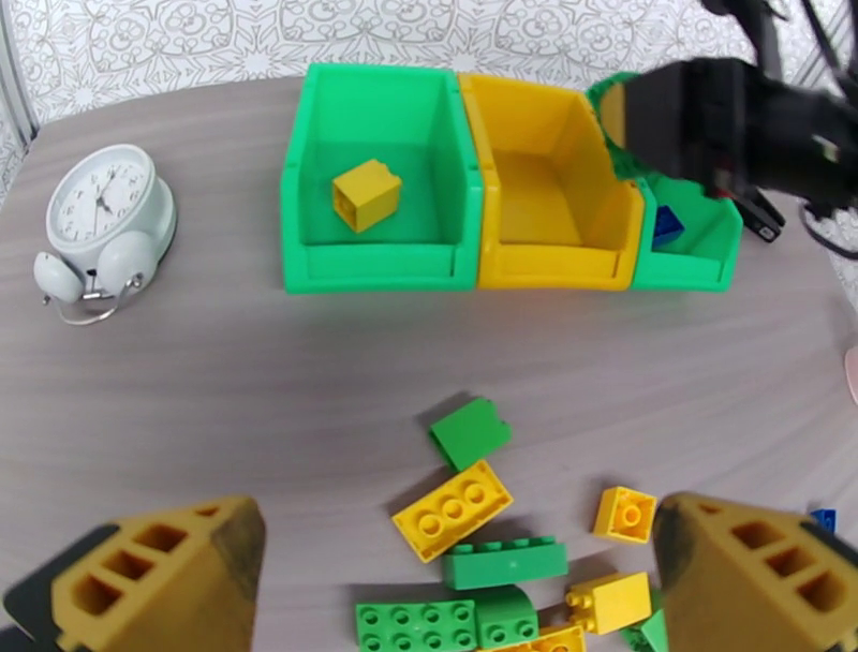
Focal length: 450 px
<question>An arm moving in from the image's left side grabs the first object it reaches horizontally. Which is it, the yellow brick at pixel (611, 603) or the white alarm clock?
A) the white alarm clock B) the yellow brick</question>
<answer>A</answer>
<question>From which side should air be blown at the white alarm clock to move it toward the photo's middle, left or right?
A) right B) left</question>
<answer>B</answer>
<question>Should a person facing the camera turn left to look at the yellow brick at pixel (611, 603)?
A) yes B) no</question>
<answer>A</answer>
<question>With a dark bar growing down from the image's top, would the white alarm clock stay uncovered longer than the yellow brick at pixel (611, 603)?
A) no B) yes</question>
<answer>A</answer>
